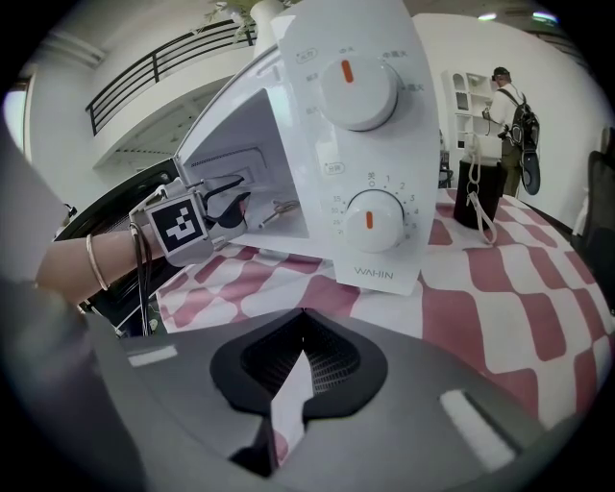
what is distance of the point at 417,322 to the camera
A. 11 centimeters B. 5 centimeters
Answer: A
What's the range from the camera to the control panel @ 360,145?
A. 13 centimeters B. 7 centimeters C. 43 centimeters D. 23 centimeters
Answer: B
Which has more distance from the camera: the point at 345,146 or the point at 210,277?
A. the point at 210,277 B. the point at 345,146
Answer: A
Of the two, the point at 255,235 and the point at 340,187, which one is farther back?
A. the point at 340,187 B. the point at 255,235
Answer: B
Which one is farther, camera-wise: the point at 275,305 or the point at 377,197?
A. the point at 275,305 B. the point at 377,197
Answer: A
